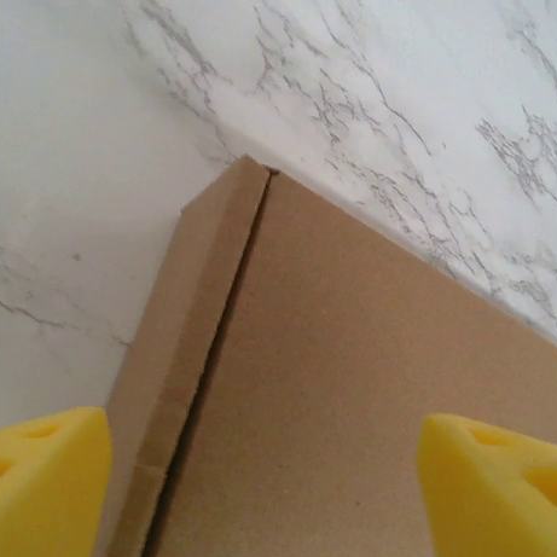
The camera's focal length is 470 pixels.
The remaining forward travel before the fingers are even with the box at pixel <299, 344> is 3 cm.
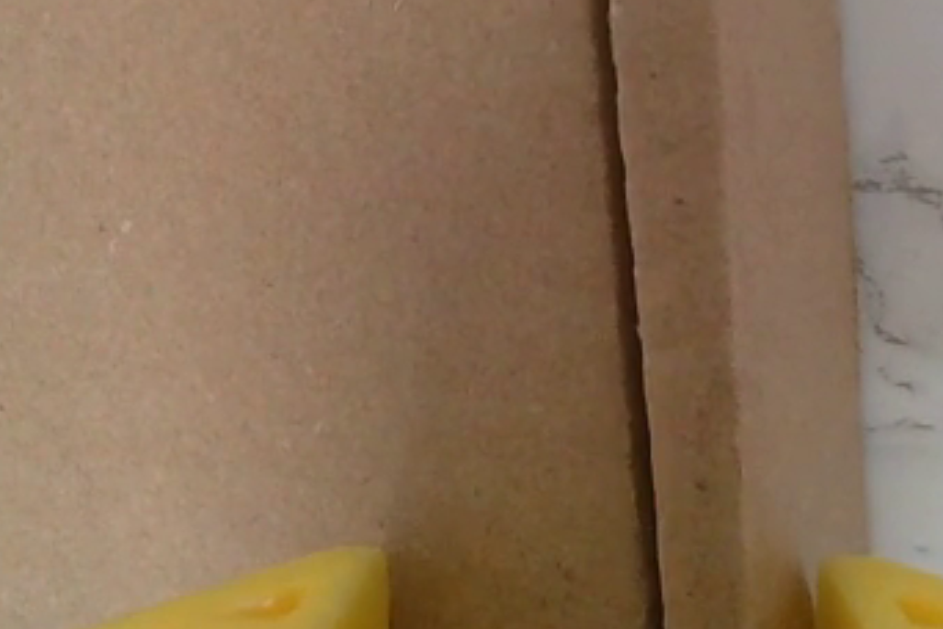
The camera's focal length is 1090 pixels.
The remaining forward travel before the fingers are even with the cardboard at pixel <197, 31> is 3 cm.
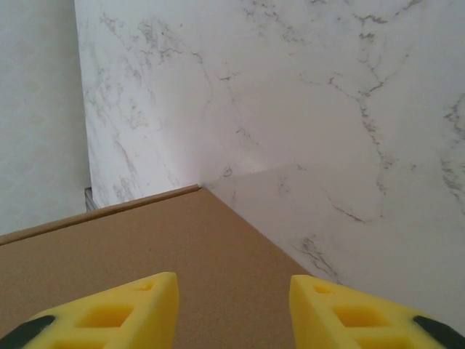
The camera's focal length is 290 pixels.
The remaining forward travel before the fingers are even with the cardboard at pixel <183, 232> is 10 cm.
